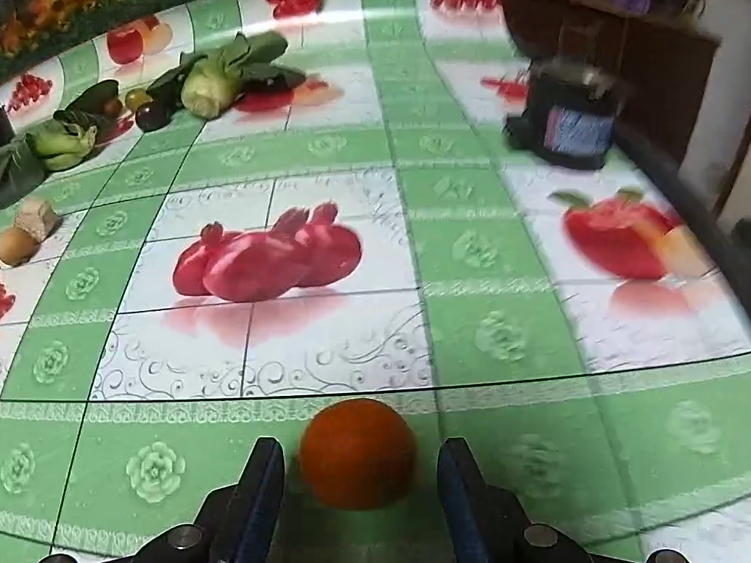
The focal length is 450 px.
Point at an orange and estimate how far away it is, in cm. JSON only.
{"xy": [359, 450], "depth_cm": 10.8}
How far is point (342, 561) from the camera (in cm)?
11.6
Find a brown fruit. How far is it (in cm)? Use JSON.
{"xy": [16, 246], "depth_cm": 21.0}
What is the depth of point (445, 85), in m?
0.319
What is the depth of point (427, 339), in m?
0.163
